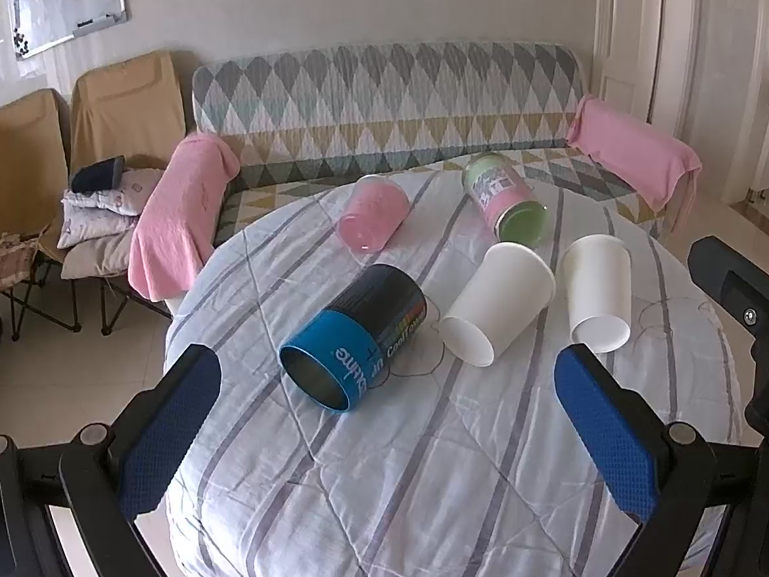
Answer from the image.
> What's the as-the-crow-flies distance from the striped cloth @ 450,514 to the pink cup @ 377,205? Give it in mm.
Just about 309 millimetres.
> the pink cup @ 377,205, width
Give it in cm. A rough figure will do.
Just about 6 centimetres.
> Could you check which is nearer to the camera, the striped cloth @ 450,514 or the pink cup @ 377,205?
The striped cloth, by the look of it.
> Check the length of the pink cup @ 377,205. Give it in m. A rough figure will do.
About 0.08 metres, I think.
